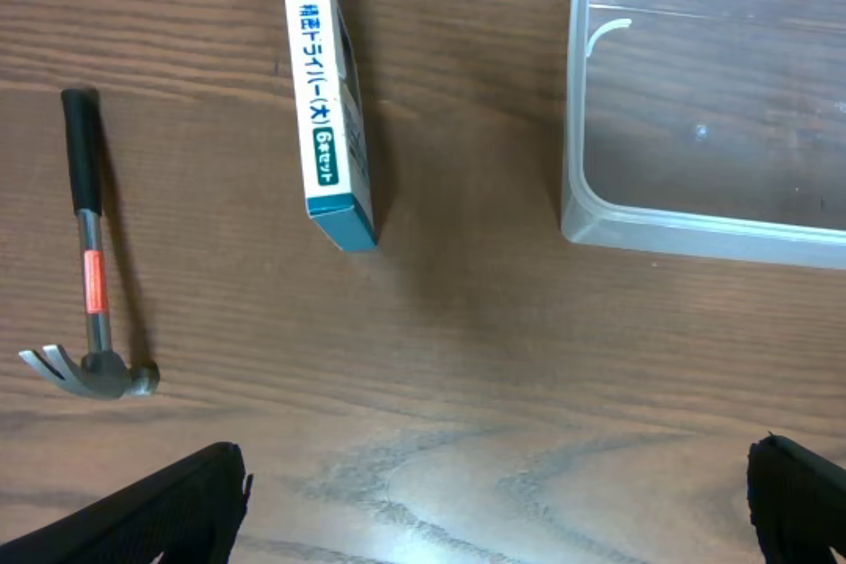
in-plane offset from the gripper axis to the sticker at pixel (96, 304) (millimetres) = left by 207 and down by 52
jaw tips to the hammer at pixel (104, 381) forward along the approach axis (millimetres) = 130
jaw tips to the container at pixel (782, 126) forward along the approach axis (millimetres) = 267
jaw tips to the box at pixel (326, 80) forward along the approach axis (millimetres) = 181
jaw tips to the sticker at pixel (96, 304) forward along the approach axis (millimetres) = 157
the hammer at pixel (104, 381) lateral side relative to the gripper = left
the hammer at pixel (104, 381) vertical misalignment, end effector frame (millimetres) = down by 81
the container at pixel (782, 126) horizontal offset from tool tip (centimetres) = right by 18.3
